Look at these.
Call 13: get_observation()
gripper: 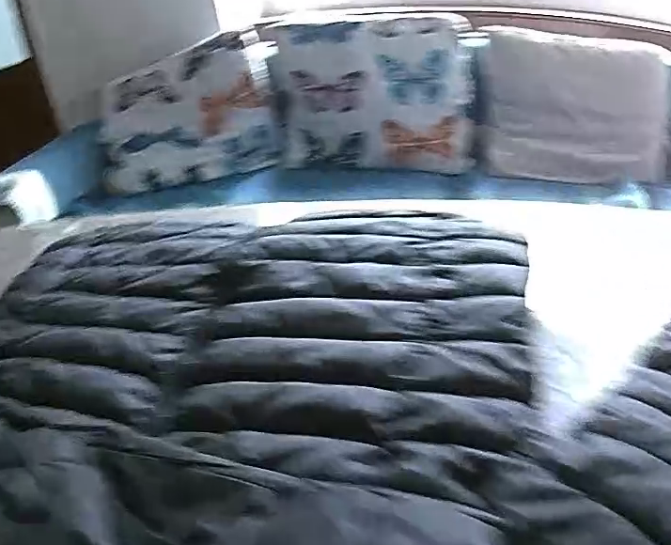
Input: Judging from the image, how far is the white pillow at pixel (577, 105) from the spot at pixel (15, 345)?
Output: ~179.9 centimeters
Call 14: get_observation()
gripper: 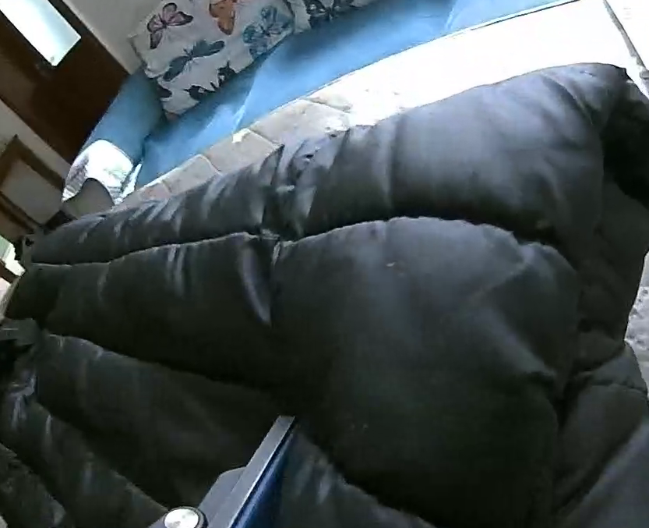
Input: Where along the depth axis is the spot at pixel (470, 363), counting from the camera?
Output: ~8.0 centimeters
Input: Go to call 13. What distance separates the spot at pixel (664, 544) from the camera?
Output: ~18.1 centimeters
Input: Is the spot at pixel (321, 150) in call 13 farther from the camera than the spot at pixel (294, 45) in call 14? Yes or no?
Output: Yes
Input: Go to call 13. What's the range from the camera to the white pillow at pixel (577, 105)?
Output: ~171.6 centimeters
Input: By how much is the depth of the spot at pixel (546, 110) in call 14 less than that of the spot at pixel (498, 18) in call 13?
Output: 196.1 centimeters
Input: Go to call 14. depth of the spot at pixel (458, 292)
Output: ~8.6 centimeters
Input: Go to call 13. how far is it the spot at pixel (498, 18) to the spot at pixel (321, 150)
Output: ~95.2 centimeters
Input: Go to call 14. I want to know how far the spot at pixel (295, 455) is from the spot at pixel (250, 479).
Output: ~1.2 centimeters
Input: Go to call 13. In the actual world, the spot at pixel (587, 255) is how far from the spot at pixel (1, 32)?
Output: ~288.1 centimeters
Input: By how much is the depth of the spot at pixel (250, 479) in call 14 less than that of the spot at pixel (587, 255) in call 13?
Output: 42.5 centimeters
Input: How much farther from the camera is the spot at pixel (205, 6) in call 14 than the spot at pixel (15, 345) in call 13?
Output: 125.9 centimeters
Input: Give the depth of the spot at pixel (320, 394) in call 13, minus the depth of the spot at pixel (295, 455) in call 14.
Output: 21.5 centimeters
